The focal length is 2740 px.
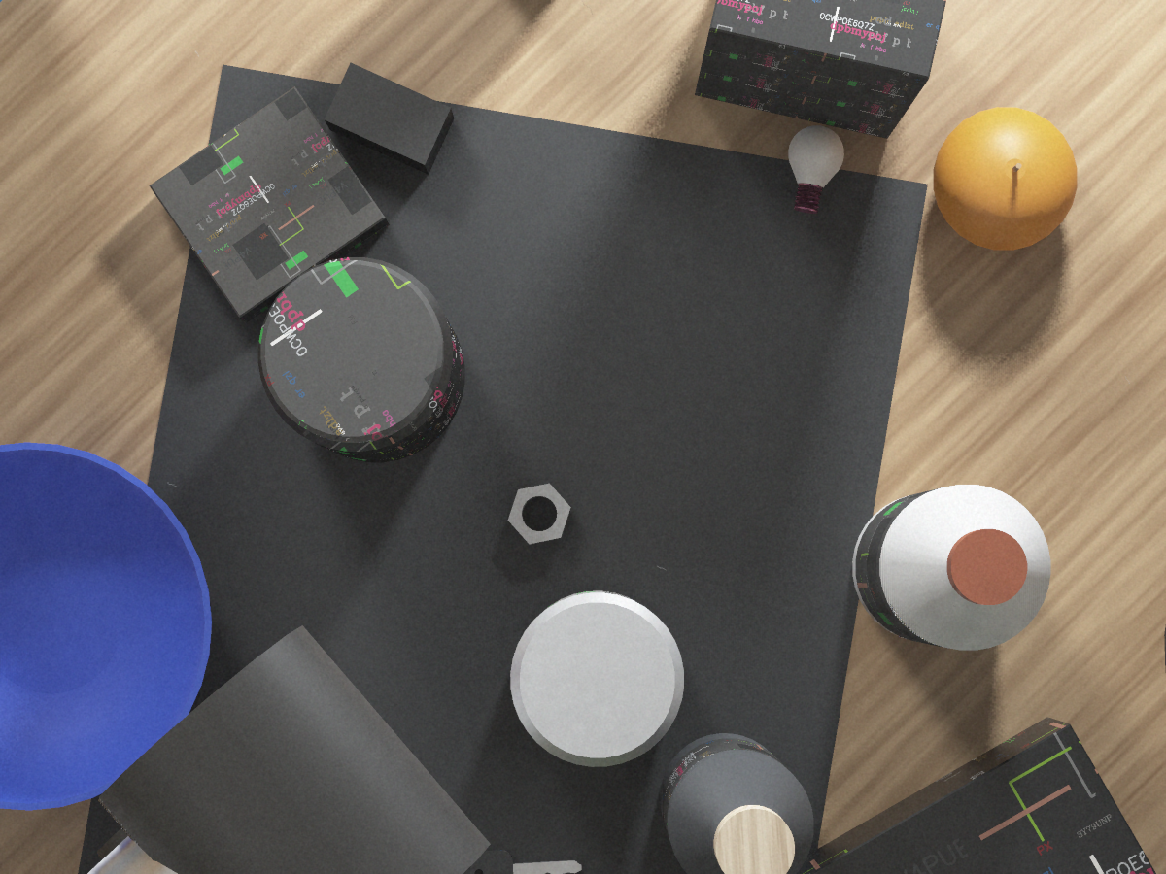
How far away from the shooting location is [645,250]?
1279 millimetres

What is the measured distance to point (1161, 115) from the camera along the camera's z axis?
1282 mm

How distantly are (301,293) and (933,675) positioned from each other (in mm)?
354

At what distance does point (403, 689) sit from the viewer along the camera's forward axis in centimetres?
126.9

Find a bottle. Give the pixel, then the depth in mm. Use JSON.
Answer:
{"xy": [952, 567], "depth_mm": 1072}

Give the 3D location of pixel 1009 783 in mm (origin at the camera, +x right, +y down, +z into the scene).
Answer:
(188, 153, 1205)

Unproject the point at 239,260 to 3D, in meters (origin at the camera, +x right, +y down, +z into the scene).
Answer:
(-0.157, -0.081, 1.252)

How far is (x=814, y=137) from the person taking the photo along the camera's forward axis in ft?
4.12

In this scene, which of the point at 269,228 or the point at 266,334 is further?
the point at 269,228

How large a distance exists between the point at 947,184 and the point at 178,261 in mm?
358

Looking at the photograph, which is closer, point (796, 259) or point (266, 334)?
point (266, 334)

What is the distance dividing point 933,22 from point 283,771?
0.50 m

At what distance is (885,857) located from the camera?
3.949 feet

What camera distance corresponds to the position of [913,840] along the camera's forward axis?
1204 mm

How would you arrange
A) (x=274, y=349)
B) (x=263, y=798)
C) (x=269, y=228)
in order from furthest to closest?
(x=269, y=228), (x=274, y=349), (x=263, y=798)

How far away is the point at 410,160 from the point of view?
1258 mm

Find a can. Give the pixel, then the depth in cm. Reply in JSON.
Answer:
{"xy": [597, 679], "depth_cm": 115.9}

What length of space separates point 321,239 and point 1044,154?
329 millimetres

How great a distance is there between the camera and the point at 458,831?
785 mm
